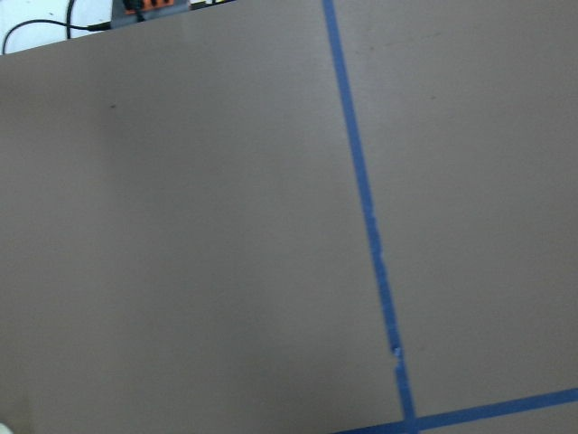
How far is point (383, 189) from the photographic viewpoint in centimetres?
36.6

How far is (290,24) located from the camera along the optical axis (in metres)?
0.39

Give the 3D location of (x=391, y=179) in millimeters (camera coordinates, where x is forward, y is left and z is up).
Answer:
(367, -89, 32)

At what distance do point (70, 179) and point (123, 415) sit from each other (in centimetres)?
21.5

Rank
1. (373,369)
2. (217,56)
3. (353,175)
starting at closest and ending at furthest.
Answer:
(373,369) → (353,175) → (217,56)

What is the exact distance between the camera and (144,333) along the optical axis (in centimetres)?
36.2

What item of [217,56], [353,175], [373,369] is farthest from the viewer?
[217,56]

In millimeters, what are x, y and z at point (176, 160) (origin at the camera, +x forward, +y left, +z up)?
(383, 104, 51)

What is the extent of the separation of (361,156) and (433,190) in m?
0.07

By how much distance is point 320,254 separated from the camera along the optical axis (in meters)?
0.36

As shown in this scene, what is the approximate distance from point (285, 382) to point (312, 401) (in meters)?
0.03

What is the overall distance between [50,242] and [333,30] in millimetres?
326

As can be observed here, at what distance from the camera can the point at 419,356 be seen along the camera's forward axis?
0.34 metres

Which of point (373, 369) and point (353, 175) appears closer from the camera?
point (373, 369)

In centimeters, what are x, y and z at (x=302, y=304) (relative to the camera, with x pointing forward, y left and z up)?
(35.7, -1.0, -7.6)

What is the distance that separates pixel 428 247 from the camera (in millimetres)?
357

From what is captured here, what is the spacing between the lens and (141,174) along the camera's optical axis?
1.258 ft

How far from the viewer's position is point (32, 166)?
15.40 inches

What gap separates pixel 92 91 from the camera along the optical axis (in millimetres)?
398

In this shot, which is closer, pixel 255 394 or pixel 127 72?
pixel 255 394

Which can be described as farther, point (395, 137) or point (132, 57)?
point (132, 57)

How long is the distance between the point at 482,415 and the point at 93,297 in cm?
34.2

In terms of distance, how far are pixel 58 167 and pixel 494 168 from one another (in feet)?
1.29
